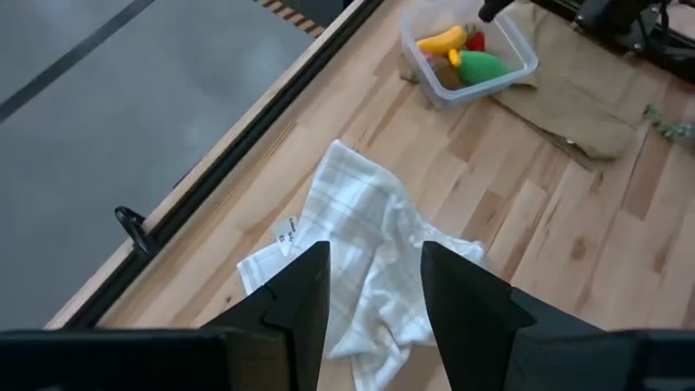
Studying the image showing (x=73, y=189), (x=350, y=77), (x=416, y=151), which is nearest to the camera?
(x=416, y=151)

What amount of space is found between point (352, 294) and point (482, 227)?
0.216m

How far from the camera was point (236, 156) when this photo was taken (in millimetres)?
497

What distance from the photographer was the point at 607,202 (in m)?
0.522

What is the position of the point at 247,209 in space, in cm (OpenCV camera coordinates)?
(-14.0, 1.4, 48.2)

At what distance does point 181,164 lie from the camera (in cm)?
141.9

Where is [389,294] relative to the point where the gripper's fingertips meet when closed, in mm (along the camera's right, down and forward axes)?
(36, 94, 303)

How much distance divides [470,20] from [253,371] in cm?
70.9

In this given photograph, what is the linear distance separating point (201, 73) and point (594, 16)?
1467 mm

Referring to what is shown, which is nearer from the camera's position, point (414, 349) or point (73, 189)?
point (414, 349)

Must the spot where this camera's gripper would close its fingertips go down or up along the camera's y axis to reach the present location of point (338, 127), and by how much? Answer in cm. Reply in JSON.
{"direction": "up", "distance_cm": 12.7}

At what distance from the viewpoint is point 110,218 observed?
4.370 ft

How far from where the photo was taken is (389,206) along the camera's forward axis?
1.414 ft

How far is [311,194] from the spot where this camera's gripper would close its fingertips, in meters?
0.356

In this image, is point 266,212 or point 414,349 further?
point 266,212

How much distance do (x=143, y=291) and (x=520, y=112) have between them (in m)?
0.604

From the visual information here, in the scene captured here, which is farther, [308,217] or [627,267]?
[627,267]

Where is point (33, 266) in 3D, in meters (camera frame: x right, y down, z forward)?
(-1.146, 0.247, 1.261)

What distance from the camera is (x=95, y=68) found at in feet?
5.045

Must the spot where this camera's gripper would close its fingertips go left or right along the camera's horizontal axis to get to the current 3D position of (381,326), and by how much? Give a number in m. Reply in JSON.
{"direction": "right", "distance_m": 0.027}

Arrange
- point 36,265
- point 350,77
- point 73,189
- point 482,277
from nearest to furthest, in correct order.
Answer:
1. point 482,277
2. point 350,77
3. point 36,265
4. point 73,189

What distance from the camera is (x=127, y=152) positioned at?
4.658ft

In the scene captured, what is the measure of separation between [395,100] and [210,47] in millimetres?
1386

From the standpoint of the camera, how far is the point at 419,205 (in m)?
0.500

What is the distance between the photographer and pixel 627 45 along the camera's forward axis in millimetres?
605

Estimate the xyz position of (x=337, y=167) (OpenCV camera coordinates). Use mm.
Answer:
(-16, -40, 461)

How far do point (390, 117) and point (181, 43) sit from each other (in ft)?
4.843
